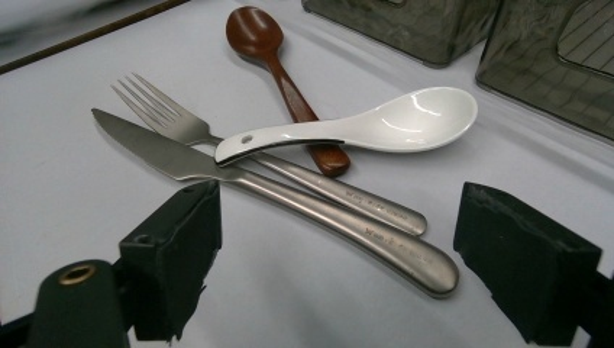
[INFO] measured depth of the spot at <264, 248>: 0.138 meters.
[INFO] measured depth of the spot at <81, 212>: 0.161 meters.
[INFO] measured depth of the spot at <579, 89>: 0.152 meters.
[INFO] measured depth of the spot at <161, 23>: 0.295 meters.
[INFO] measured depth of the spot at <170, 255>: 0.062 meters.
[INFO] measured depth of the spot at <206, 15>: 0.297 meters.
